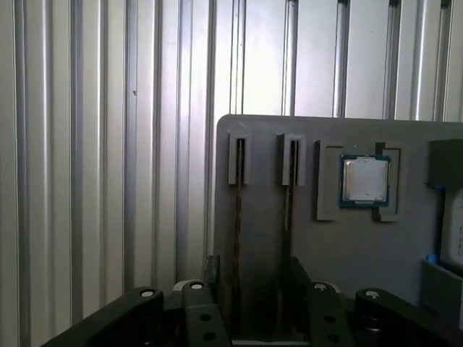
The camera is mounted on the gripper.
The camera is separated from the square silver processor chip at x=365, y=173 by 8 inches.
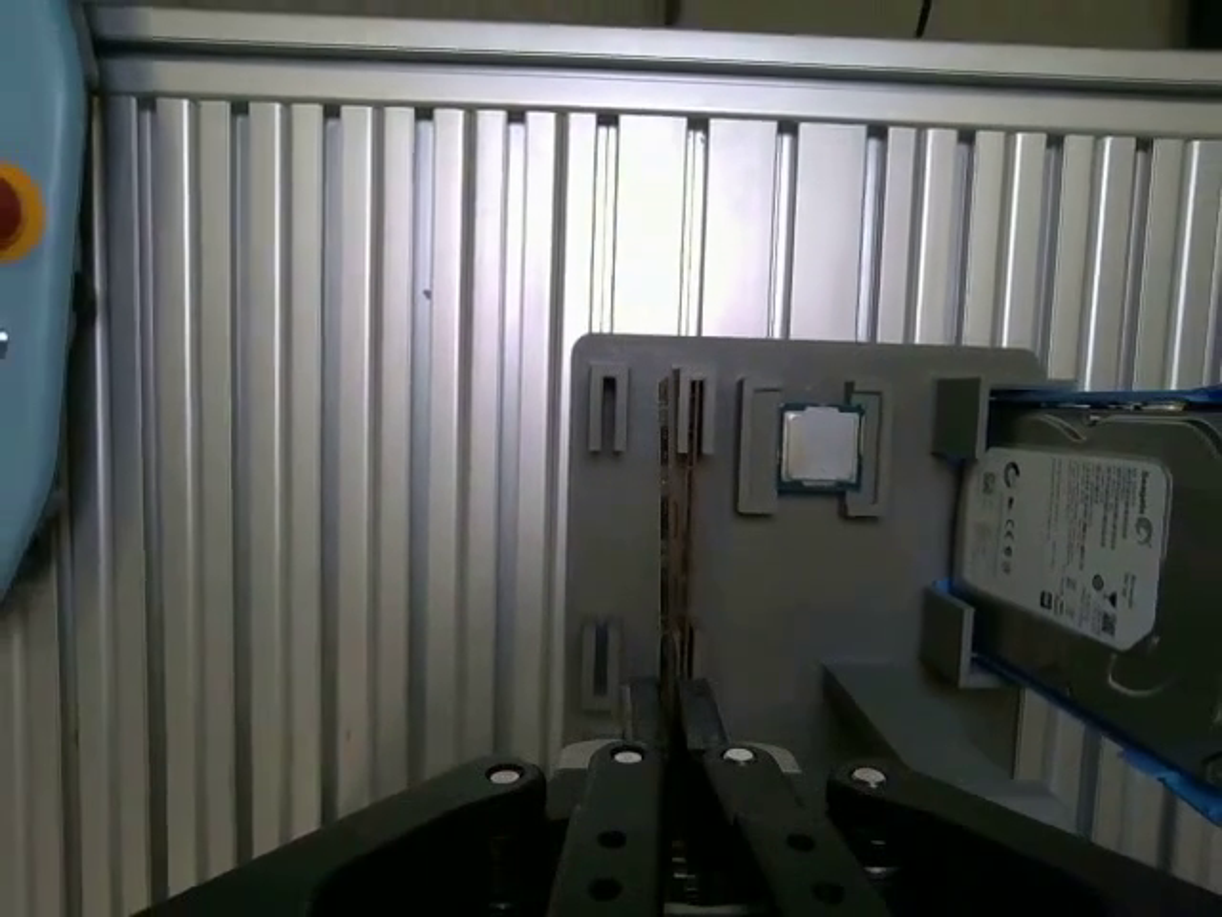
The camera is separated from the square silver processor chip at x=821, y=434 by 12 inches.
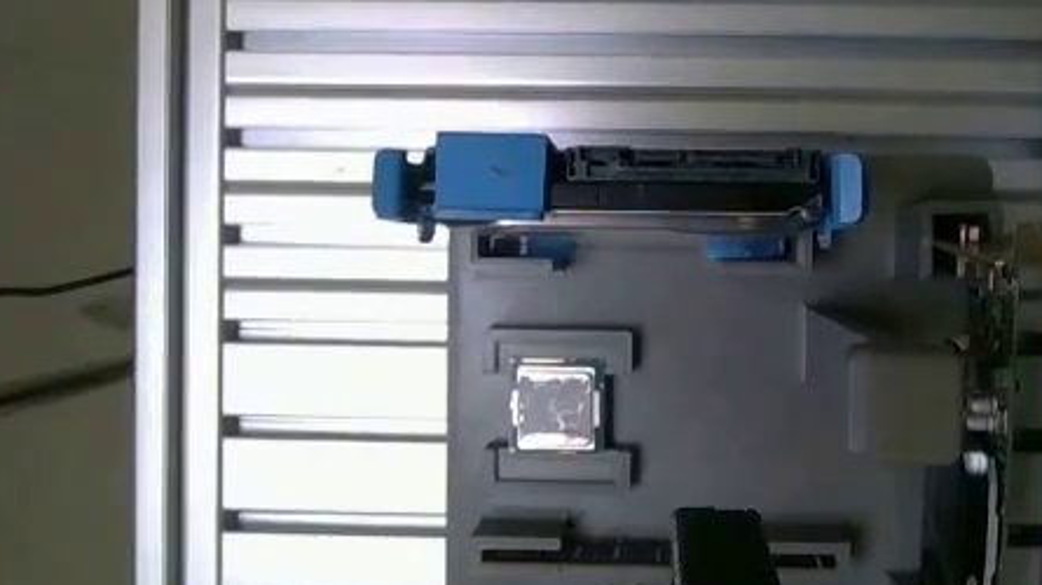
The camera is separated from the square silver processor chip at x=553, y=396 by 14 inches.
